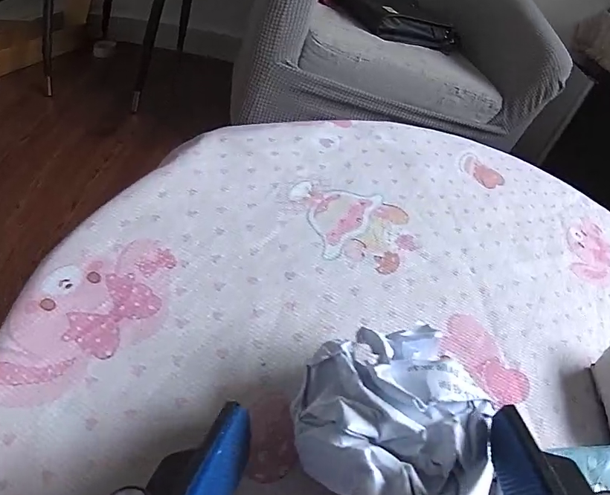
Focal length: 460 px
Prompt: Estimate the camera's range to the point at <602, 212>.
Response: 30.7 centimeters

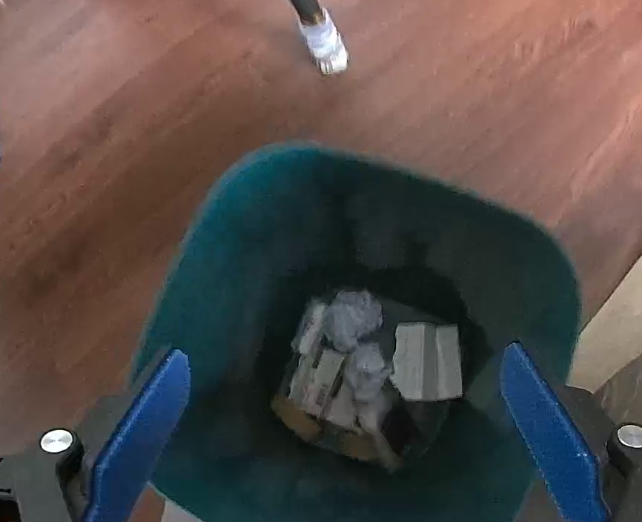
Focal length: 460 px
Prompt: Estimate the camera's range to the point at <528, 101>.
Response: 55.5 centimeters

